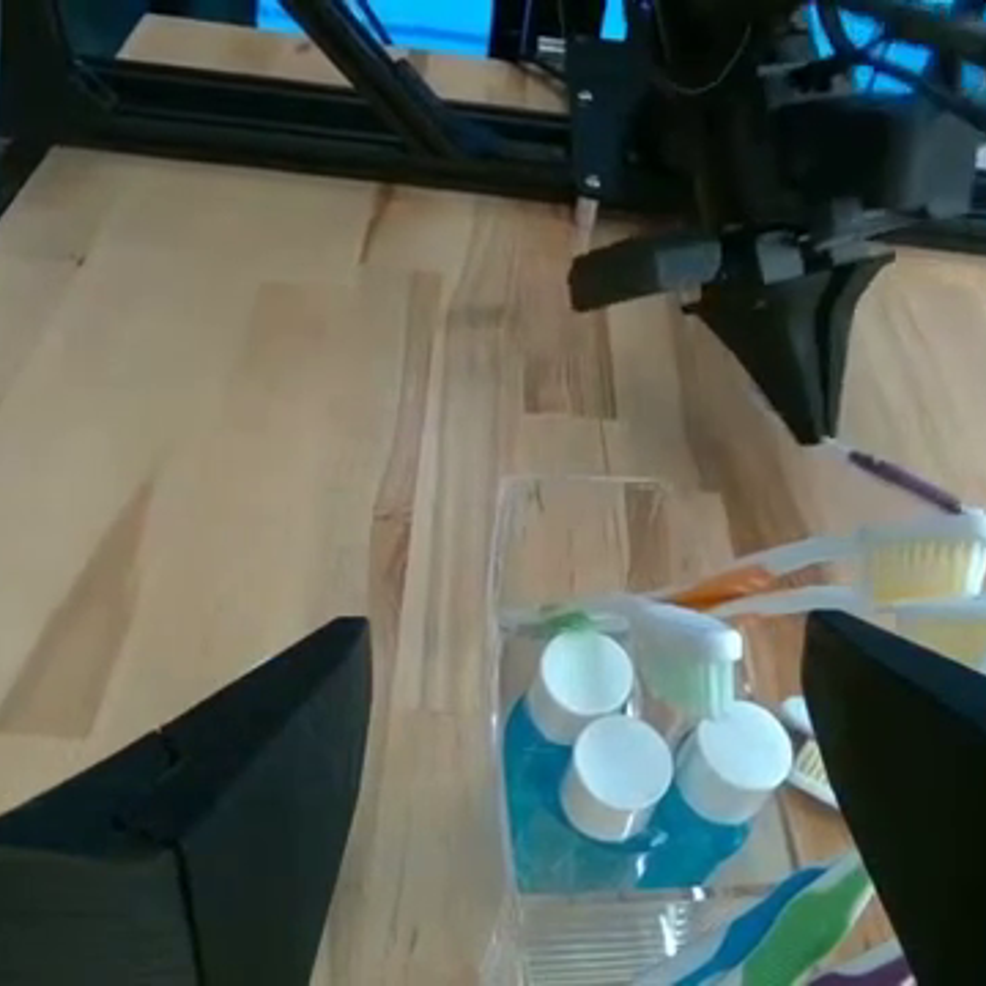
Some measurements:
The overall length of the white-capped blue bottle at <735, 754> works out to 0.050 m.
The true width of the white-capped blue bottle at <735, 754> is 0.019 m.
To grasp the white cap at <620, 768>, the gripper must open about 0.021 m.
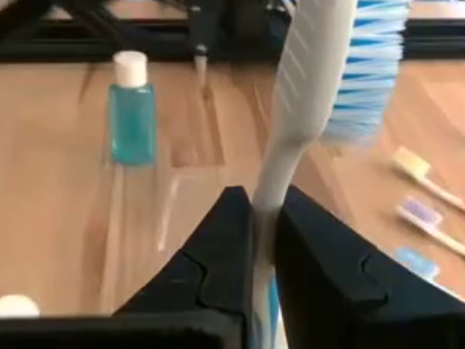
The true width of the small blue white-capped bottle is 0.036 m.
